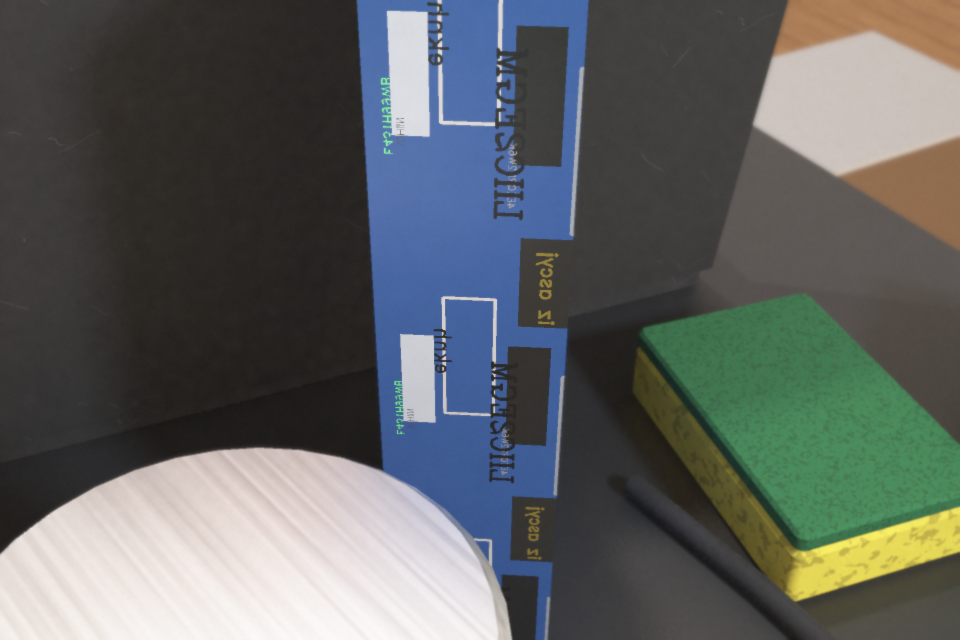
[request] Which is the far one, the laptop at [256, 193] or pixel [546, 154]? Return JSON.
[reply] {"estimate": "laptop at [256, 193]"}
[request] Which one is farther, camera-wise: the sponge at [802, 443] or pixel [322, 404]? Return JSON.
[reply] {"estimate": "pixel [322, 404]"}
[request] Quick one: depth of pixel [785, 100] (inches)? Return JSON.
[reply] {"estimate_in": 63.1}
[request] please estimate depth for pixel [590, 382]
(Unit: inches) Return JSON.
[reply] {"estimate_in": 15.0}
[request] Find the depth of pixel [379, 285]. (Unit: inches) Return JSON.
[reply] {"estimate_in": 8.5}
[request] How far apart are pixel [322, 404] and the sponge at [802, 443] in real space, point to point (inches)? Return JSON.
[reply] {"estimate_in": 5.7}
[request] Seen from the camera, which is farther off, pixel [803, 373] or pixel [533, 36]? Return JSON.
[reply] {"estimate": "pixel [803, 373]"}
